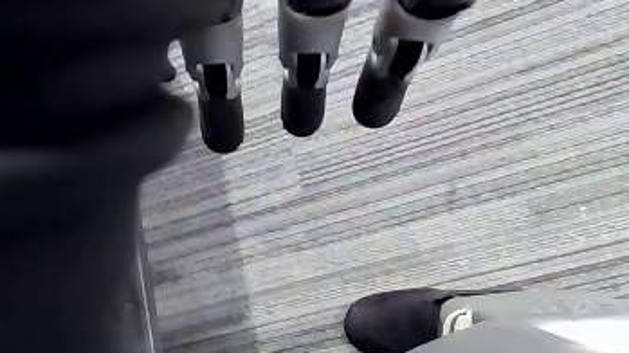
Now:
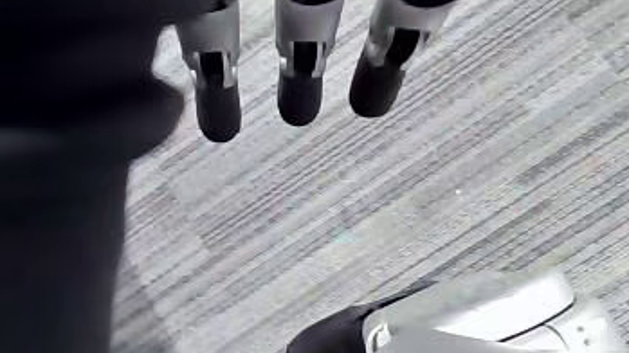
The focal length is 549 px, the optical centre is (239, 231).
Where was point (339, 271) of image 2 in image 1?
[427, 249]
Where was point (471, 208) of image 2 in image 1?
[590, 228]
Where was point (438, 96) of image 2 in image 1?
[597, 102]
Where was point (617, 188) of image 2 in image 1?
out of view
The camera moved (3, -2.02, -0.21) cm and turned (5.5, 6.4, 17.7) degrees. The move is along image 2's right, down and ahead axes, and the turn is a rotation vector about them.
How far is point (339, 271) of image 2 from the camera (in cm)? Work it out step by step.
In image 1: (427, 249)
Lens distortion: small
Without the rotation = (427, 249) rotated by (-5.5, -6.4, -17.7) degrees = (367, 253)
Parallax in x = 367 − 339 = 28 px
Pixels from centre = 367 − 239 = 128 px
Depth = (focal length × move right − pixels from centre × move ahead) / parallax = (549 × 3 − 128 × (-0.21)) / 28 = (1647 − (-26.88)) / 28 = 1673.88 / 28 = 59.8 cm
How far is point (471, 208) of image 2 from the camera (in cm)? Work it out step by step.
In image 1: (590, 228)
Lens distortion: small
Without the rotation = (590, 228) rotated by (-5.5, -6.4, -17.7) degrees = (500, 188)
Parallax in x = 500 − 471 = 29 px
Pixels from centre = 500 − 239 = 261 px
Depth = (focal length × move right − pixels from centre × move ahead) / parallax = (549 × 3 − 261 × (-0.21)) / 29 = (1647 − (-54.81)) / 29 = 1701.81 / 29 = 58.7 cm
